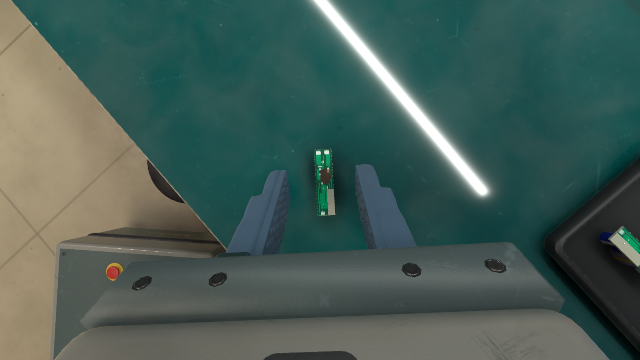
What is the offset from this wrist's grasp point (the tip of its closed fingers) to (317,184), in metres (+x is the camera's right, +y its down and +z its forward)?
(-0.003, 0.002, 0.016)

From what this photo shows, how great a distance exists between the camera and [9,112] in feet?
3.287

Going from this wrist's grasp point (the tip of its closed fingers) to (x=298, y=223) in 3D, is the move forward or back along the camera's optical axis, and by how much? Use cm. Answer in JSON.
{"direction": "forward", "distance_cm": 3.0}

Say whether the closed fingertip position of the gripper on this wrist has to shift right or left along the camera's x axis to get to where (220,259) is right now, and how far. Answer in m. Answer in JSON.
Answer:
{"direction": "left", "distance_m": 0.030}

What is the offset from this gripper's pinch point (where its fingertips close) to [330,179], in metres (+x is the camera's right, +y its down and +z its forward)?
(0.006, -0.001, 0.016)

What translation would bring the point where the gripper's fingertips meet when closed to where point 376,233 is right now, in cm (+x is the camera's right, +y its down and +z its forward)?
(2.0, 1.9, -6.2)

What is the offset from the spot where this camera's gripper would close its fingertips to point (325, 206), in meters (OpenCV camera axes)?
(0.002, 0.017, 0.016)

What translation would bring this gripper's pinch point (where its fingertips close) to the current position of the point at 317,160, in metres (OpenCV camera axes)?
(-0.003, -0.014, 0.016)

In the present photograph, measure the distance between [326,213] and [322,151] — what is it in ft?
0.137

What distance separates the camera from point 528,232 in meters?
0.186

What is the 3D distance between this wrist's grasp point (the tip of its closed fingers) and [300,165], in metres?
0.036

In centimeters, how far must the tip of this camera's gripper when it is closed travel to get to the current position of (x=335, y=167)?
3.2

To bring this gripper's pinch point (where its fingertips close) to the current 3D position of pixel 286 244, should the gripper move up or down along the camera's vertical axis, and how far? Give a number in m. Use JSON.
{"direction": "down", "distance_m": 0.046}

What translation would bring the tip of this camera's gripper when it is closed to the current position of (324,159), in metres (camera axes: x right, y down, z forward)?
(0.002, -0.015, 0.016)

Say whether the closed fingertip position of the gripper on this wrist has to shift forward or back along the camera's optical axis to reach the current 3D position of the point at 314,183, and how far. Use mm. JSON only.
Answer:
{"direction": "forward", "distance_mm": 30}

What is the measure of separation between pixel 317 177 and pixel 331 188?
0.039 feet

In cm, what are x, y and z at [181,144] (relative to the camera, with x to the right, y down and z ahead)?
(-10.3, -2.6, 19.9)

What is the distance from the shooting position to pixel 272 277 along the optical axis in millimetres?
70

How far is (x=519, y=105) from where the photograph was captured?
0.187 metres
